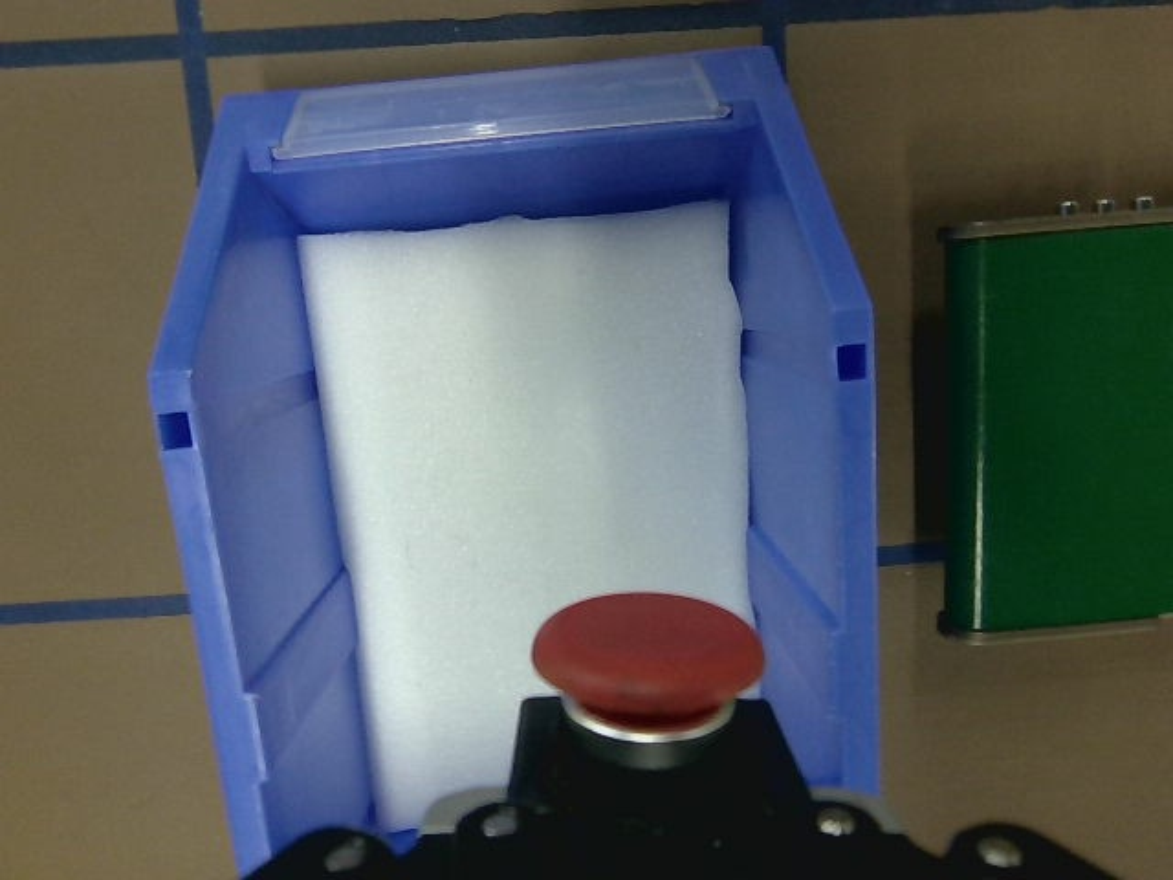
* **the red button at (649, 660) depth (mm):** 132
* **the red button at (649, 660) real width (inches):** 1.4
